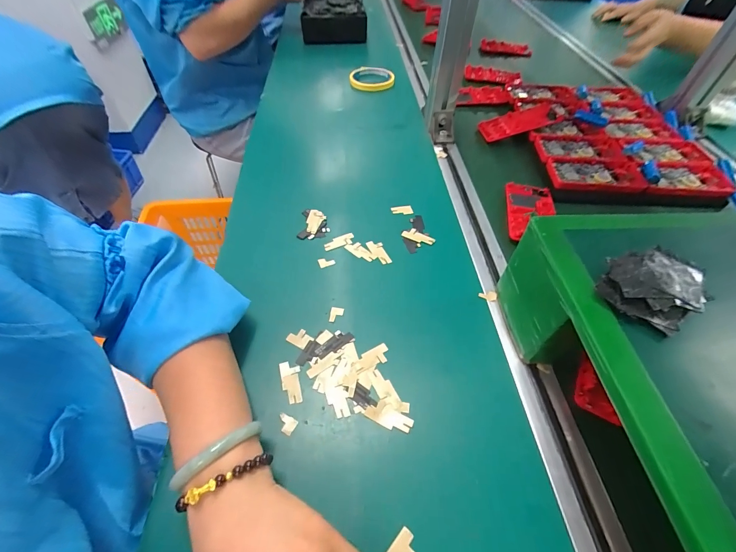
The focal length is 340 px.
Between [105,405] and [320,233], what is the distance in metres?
0.27

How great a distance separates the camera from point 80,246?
249mm

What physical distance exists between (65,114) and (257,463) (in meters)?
1.11

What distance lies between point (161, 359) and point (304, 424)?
12.6 cm

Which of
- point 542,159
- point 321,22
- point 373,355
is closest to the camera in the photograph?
point 373,355

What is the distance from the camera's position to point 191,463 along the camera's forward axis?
0.709 ft

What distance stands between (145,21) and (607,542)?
1.12m

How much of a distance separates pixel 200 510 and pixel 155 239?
20.5 cm

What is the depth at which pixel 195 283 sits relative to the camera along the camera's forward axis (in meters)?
0.31

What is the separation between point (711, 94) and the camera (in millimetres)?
551

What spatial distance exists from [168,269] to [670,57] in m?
1.02

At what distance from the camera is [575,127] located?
1.822 ft

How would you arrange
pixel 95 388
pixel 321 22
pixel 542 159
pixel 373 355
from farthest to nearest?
pixel 321 22, pixel 542 159, pixel 373 355, pixel 95 388

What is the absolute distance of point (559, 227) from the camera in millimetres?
281

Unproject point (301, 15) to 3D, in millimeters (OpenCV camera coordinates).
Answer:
(-165, -652, 842)

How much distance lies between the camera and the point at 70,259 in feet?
0.79

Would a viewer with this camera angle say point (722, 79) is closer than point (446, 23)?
No

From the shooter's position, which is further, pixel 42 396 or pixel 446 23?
pixel 446 23

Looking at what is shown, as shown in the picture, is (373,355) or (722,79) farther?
(722,79)

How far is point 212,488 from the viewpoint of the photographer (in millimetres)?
205

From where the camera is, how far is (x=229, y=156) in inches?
40.05

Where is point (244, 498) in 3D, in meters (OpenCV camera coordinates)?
(-0.076, 0.137, 0.208)

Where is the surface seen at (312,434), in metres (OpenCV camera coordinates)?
(-0.047, 0.133, 0.283)
